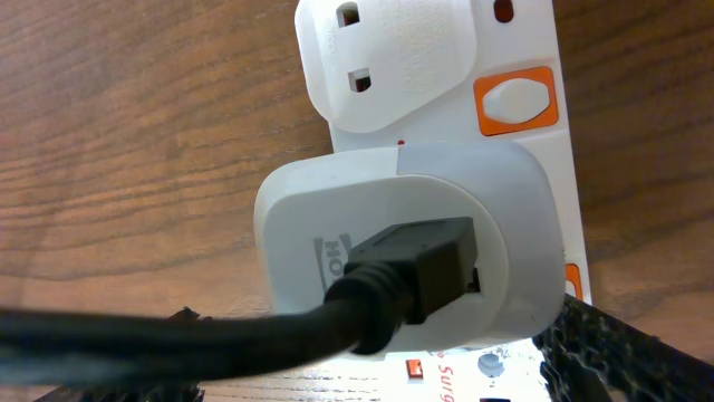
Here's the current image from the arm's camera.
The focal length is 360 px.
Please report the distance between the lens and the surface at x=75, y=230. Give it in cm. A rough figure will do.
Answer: The camera is 18 cm from the surface at x=75, y=230.
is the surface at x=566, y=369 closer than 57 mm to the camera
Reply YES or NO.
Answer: NO.
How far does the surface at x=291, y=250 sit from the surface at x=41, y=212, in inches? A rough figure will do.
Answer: The distance is about 7 in.
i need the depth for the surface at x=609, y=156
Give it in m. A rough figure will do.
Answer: About 0.11 m from the camera.
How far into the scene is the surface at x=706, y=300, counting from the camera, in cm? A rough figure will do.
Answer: 11 cm.
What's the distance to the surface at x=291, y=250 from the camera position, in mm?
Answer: The depth is 80 mm.
